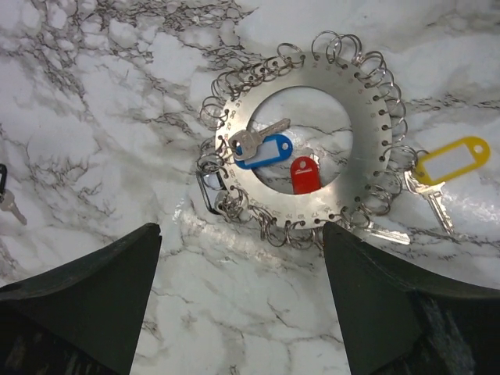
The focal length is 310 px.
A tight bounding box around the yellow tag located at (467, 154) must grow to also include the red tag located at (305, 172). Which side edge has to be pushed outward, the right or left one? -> left
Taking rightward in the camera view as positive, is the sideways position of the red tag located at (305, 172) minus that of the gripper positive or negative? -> positive
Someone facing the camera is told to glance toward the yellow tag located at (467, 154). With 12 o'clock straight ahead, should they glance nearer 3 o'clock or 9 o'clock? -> 9 o'clock
